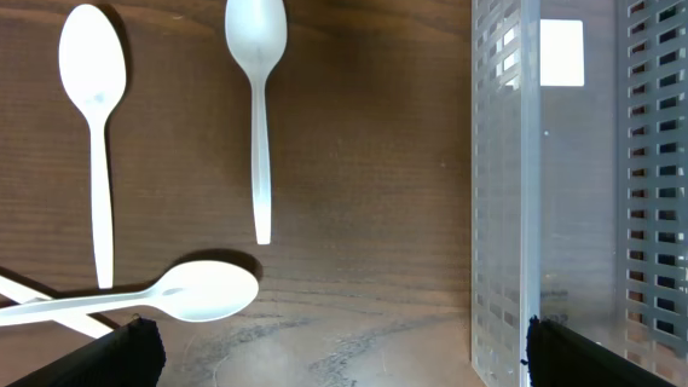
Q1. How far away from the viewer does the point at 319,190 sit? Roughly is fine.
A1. Depth: 10 in.

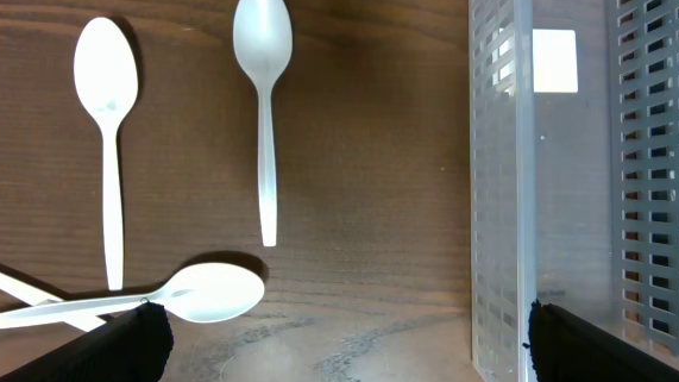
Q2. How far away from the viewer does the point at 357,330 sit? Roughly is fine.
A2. Depth: 10 in.

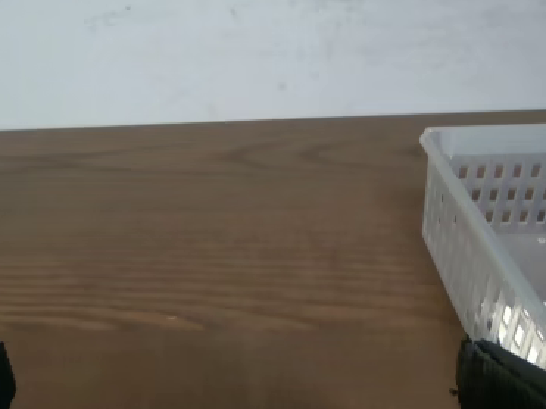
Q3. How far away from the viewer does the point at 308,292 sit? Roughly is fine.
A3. Depth: 14 in.

